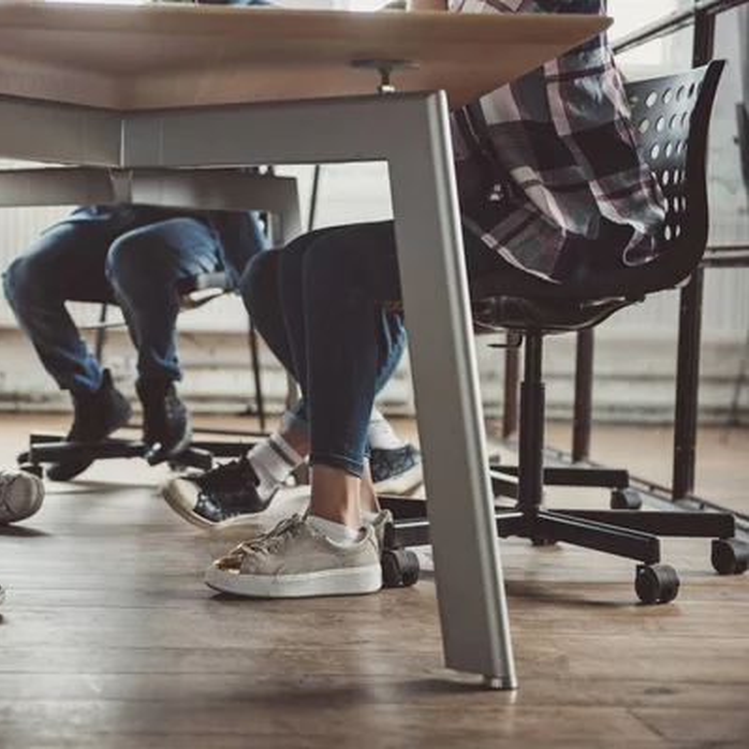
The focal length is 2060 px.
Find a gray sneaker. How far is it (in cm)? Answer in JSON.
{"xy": [300, 564], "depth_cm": 292.4}
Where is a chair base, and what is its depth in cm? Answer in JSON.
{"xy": [594, 538], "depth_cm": 314.0}
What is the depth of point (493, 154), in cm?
299.9
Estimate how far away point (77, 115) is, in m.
2.61
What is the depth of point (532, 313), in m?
3.03
